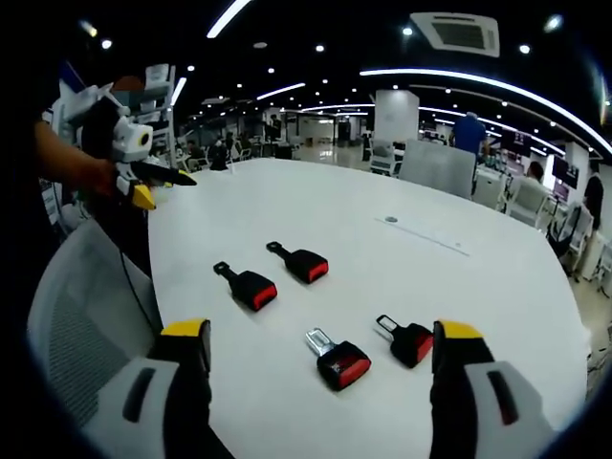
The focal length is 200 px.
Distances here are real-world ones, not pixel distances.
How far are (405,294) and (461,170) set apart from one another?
3.178 feet

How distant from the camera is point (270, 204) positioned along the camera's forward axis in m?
0.682

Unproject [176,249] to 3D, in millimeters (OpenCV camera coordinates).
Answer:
(-347, 39, 423)

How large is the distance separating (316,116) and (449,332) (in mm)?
6995

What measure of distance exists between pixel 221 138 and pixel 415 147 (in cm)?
619.4

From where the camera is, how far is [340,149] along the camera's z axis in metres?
5.805

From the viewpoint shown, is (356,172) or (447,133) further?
(447,133)

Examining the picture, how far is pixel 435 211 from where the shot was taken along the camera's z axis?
25.31 inches

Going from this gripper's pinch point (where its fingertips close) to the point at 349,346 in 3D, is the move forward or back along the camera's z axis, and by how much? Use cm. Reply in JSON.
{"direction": "forward", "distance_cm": 7.7}

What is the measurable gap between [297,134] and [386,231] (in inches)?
255.76

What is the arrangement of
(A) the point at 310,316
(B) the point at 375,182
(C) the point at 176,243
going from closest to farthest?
(A) the point at 310,316 < (C) the point at 176,243 < (B) the point at 375,182

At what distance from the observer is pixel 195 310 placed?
0.268m

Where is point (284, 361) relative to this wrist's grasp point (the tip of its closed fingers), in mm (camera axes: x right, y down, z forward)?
(-40, 95, 83)

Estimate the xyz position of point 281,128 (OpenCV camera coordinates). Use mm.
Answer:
(-1063, -3483, 5984)

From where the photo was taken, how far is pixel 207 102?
485.2cm

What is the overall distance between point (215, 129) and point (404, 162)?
250.14 inches

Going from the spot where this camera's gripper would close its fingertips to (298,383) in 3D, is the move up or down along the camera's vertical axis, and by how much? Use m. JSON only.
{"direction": "down", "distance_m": 0.109}

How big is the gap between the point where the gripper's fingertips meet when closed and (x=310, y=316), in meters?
0.162

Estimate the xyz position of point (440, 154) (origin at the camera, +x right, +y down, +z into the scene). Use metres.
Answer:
(0.729, -0.456, 0.929)

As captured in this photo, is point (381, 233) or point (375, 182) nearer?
point (381, 233)

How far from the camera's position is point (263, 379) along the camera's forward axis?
0.185 m

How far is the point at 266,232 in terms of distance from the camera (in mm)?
496

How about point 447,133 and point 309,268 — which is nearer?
point 309,268

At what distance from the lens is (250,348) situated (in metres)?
0.222

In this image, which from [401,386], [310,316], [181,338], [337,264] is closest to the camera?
[181,338]

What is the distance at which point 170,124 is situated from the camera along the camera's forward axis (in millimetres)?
1534

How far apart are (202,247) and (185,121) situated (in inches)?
268.34
